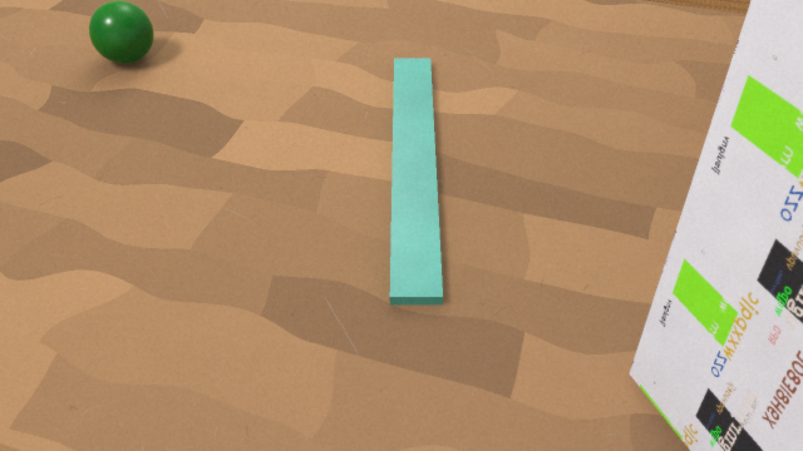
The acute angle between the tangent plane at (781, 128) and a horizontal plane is 90 deg.
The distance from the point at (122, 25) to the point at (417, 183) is 0.240m.
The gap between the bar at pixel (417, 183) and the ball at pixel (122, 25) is 0.170m.
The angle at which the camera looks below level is 42 deg.
